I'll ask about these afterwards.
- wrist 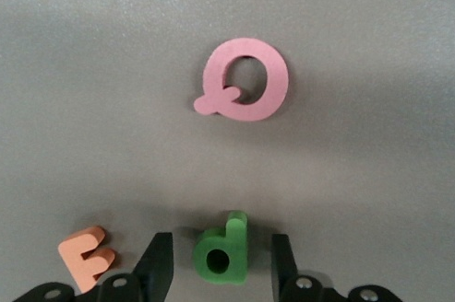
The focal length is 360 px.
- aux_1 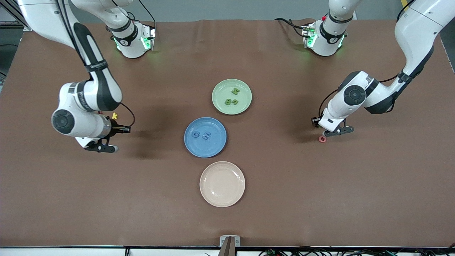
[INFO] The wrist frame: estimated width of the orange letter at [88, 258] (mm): 19
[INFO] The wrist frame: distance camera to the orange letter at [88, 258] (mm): 164
